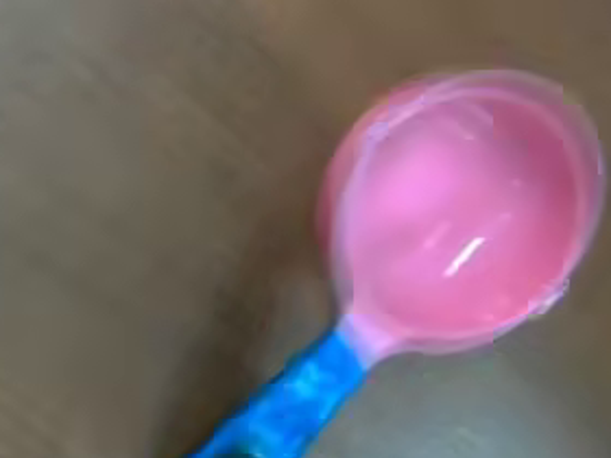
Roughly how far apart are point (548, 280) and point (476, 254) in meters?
0.025

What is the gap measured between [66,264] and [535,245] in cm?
13.3

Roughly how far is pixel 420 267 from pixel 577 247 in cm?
4.6

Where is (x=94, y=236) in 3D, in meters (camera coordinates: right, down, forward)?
(-0.056, 0.002, 0.187)

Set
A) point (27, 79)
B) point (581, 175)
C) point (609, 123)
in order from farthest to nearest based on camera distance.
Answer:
point (609, 123) → point (581, 175) → point (27, 79)

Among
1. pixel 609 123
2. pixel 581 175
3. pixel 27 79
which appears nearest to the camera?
pixel 27 79

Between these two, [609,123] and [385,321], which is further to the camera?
[609,123]

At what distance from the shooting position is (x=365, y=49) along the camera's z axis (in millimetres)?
212

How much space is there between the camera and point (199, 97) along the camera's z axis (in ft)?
0.636

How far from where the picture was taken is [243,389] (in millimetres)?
210

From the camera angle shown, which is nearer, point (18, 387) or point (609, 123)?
point (18, 387)

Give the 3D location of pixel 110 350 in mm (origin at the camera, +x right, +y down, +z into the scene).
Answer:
(-54, 34, 192)

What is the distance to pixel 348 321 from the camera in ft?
0.623

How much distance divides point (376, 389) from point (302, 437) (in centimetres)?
4.6

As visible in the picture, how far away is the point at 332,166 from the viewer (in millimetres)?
212

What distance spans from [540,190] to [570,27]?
6.7 cm

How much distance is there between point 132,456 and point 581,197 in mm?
147

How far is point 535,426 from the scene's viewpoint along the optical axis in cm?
25.9

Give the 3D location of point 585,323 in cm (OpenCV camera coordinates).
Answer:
(10.3, 3.5, 26.1)

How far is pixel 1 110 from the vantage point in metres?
0.175

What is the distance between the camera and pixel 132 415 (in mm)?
197

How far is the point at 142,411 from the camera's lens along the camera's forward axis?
0.198 meters
